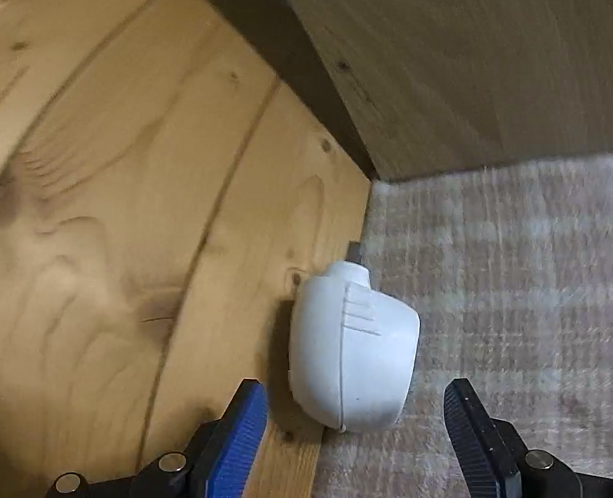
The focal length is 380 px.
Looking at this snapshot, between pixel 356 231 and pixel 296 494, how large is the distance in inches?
6.39

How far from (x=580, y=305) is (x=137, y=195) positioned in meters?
0.205

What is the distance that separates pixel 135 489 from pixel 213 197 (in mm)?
133

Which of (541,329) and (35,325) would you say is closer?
(35,325)

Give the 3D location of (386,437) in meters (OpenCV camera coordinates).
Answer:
(0.038, 0.092, 0.166)

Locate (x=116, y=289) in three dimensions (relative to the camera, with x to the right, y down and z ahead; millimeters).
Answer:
(-75, 14, 134)

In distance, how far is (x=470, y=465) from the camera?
78mm

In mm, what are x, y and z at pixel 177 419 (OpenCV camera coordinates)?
(-55, 68, 138)

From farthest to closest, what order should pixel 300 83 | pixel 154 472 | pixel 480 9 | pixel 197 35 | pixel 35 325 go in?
pixel 300 83
pixel 197 35
pixel 480 9
pixel 35 325
pixel 154 472

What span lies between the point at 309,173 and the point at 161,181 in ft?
0.309

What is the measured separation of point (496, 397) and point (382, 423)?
0.057m

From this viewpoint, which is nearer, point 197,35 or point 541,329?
point 541,329

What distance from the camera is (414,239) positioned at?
0.721 ft

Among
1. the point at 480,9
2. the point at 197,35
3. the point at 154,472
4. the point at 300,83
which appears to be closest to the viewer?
the point at 154,472

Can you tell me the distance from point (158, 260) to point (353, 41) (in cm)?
14.1

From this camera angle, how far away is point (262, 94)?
0.209 metres

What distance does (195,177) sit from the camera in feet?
0.554

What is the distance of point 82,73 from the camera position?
0.435 feet

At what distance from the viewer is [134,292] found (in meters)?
0.139

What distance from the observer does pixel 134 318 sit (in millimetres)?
137

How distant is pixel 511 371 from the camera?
148 millimetres

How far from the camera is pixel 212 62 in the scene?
0.611 ft
